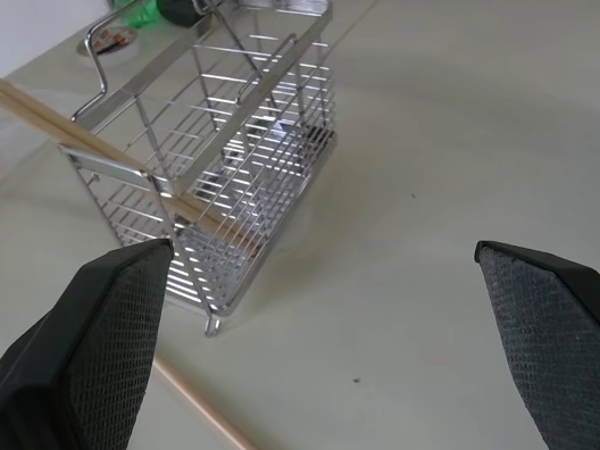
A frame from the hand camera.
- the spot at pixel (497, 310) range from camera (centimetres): 9.9
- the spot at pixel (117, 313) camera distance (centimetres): 7.0
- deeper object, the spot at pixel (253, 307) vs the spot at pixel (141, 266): spot at pixel (253, 307)
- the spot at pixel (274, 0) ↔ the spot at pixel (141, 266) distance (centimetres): 29.3
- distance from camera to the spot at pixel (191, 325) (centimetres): 31.0
